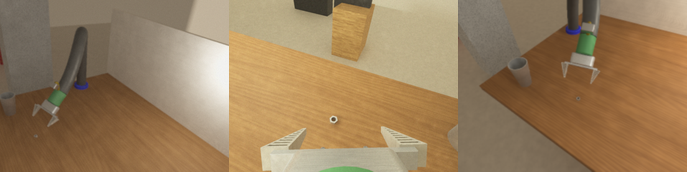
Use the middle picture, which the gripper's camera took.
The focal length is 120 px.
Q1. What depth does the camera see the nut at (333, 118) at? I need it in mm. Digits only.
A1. 223

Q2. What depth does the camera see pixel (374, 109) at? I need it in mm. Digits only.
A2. 250

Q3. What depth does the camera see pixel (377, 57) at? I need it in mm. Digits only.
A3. 1806

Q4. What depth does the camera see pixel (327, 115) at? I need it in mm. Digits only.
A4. 230

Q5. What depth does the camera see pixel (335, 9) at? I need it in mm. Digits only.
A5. 1321

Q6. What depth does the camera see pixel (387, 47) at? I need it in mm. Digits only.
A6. 2043

